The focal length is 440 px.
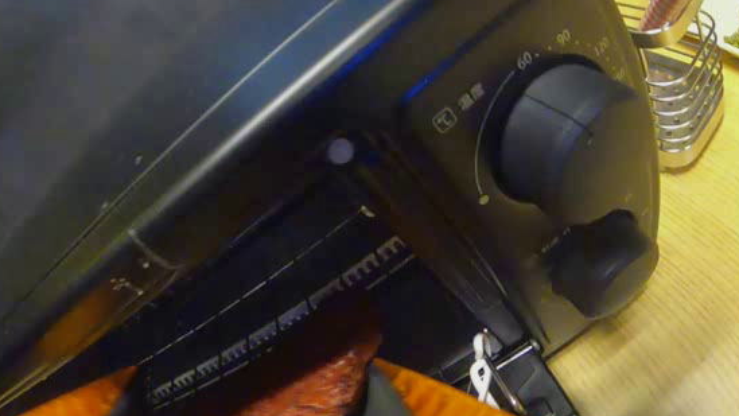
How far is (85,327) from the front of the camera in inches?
3.11

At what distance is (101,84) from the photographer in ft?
1.12

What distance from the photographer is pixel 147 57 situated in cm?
34.4

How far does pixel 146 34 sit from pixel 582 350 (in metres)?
0.43

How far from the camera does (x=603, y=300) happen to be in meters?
0.12

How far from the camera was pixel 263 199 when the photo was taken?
76mm

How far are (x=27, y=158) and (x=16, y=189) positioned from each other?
2.21 inches

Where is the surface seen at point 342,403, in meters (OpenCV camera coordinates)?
(-0.005, 0.073, 0.131)

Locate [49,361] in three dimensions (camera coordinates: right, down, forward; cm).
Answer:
(-7.9, 4.8, 8.3)

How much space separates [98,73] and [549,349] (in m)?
0.43

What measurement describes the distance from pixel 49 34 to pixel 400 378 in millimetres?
424

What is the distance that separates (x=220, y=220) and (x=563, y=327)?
0.514 feet

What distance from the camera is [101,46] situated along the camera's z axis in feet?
1.05

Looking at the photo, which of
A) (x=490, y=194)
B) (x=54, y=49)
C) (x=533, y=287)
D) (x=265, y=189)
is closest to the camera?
(x=265, y=189)

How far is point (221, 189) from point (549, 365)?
0.624ft

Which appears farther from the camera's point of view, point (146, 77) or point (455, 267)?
point (146, 77)

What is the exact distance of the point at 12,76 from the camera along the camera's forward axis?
29.5 centimetres

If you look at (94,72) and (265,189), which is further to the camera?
(94,72)

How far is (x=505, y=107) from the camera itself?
8.6 centimetres

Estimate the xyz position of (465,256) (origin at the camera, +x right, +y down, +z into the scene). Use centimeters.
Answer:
(2.6, 1.4, 11.3)

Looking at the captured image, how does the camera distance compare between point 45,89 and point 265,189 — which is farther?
point 45,89

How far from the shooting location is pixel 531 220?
0.364 ft

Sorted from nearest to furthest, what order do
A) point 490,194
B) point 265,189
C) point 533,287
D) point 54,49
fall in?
point 265,189 → point 490,194 → point 533,287 → point 54,49
